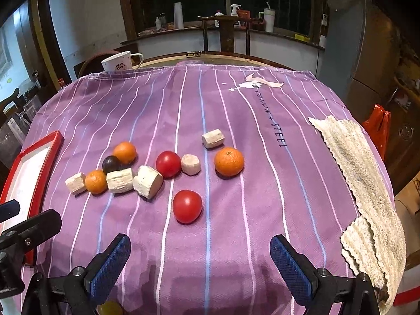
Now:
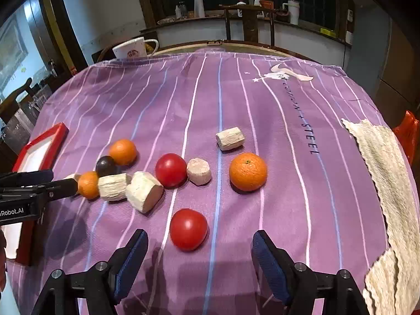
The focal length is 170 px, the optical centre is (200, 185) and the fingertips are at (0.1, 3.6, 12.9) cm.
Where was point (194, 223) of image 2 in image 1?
[192, 200]
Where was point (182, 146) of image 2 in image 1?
[174, 147]
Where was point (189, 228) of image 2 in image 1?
[189, 204]
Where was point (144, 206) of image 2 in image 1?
[150, 191]
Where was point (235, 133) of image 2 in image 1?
[217, 134]
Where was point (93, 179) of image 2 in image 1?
[100, 175]
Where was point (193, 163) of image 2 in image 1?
[186, 157]
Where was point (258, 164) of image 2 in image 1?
[236, 154]
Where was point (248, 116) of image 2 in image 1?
[226, 120]
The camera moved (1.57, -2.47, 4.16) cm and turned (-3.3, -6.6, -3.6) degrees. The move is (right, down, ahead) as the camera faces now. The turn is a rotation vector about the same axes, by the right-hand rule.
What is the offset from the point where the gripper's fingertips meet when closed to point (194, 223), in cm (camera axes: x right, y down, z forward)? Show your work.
In image 1: (192, 200)
Lens distortion: small
Corrected for the turn = (192, 200) rotated by (3.3, 6.6, 3.6) degrees = (211, 190)
Disparity in y = 190 - 223 = -33 px
Pixels from centre = 190 - 185 = 5 px
Depth = (focal length * move down - pixels from centre * move ahead) / disparity = (170 * (-2.47) - 5 * 4.16) / (-33) = (-419.9 - 20.8) / (-33) = -440.7 / (-33) = 13.4 cm
Right of the camera = (x - centre x) * depth / focal length = (194 - 200) * 13.4 / 170 = -0.5 cm
Down from the camera = (y - centre y) * depth / focal length = (223 - 185) * 13.4 / 170 = 3.0 cm
From the fingertips = (right, down, depth) - fingertips = (-0.5, 3.0, 13.4) - (0.1, 3.6, 12.9) = (-0.6, -0.6, 0.5) cm
Between the fingers? maybe
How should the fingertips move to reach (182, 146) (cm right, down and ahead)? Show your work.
In image 1: (174, 147)
Lens distortion: small
Corrected for the turn = (174, 147) rotated by (3.3, 6.6, 3.6) degrees = (196, 136)
Disparity in x = 196 - 182 = 14 px
Pixels from centre = 196 - 200 = -4 px
Depth = (focal length * move right - pixels from centre * move ahead) / disparity = (170 * 1.57 - (-4) * 4.16) / 14 = (266.9 - (-16.64)) / 14 = 283.54 / 14 = 20.3 cm
Right of the camera = (x - centre x) * depth / focal length = (182 - 200) * 20.3 / 170 = -2.1 cm
Down from the camera = (y - centre y) * depth / focal length = (146 - 185) * 20.3 / 170 = -4.7 cm
From the fingertips = (right, down, depth) - fingertips = (-2.1, -4.7, 20.3) - (0.1, 3.6, 12.9) = (-2.2, -8.3, 7.4) cm
Between the fingers? no
